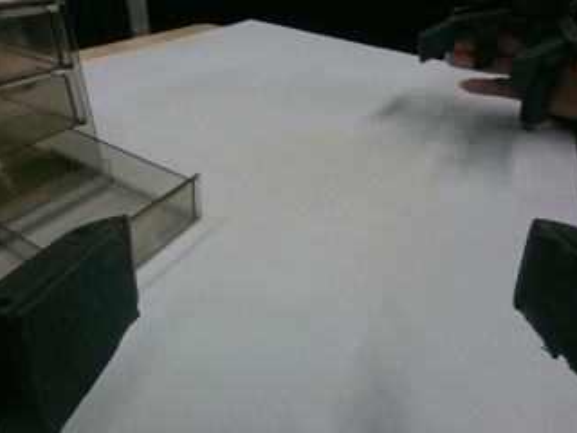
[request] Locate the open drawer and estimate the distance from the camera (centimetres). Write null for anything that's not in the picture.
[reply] column 42, row 217, 22.1 cm
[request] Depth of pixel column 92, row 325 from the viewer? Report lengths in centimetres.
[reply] Somewhere near 7.2 cm.
